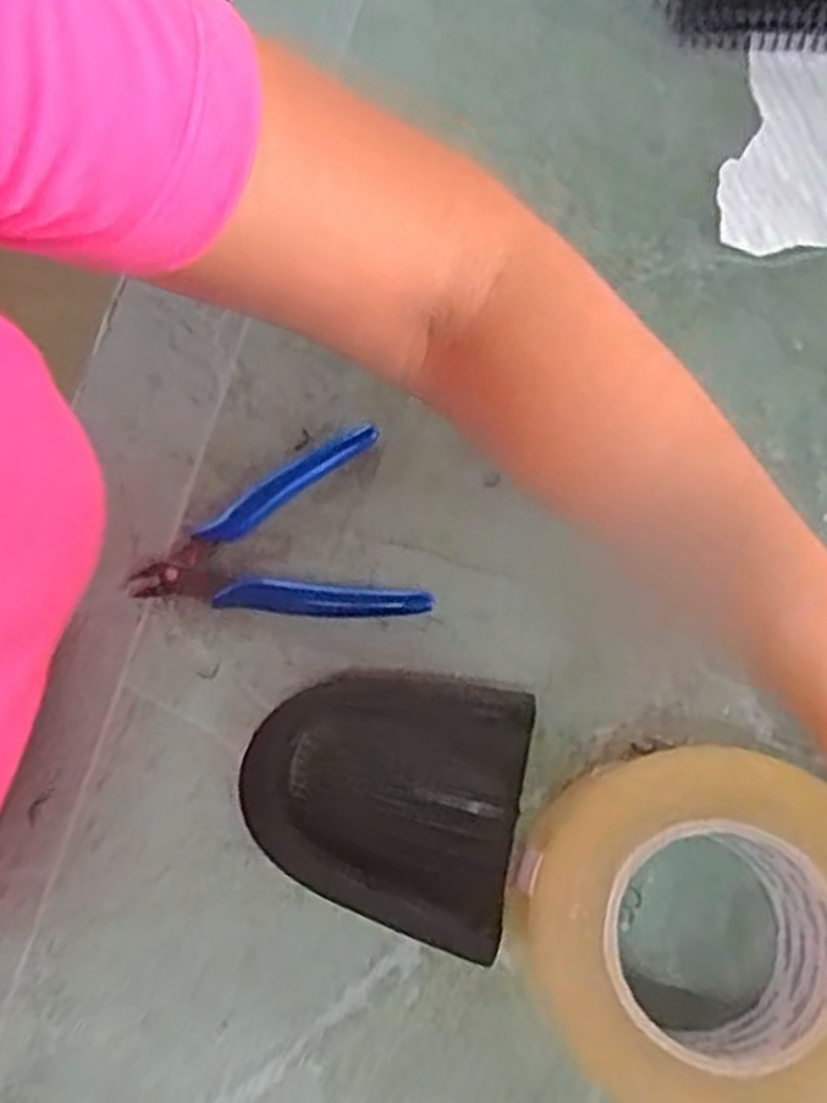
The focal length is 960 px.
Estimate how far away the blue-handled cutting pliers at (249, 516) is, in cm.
41.0
